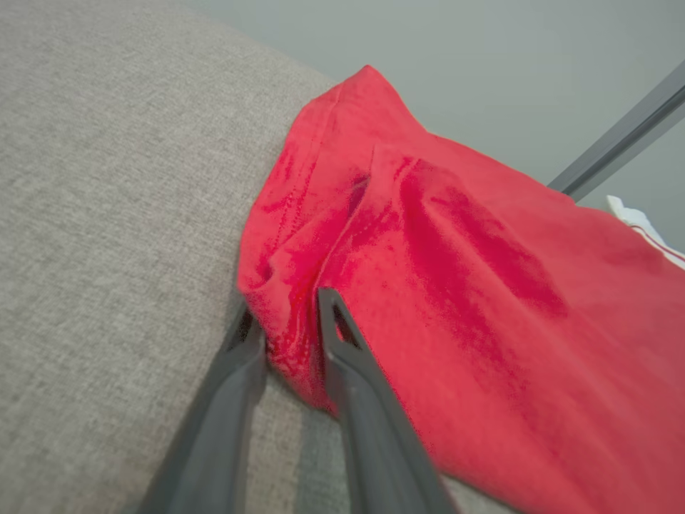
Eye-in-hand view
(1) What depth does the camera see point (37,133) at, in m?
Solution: 0.106
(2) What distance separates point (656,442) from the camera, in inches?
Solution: 4.7
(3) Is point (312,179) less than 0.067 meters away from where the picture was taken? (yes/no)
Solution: no
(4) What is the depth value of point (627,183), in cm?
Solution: 56.0
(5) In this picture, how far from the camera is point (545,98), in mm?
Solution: 490
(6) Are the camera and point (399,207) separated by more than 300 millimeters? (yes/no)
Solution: no
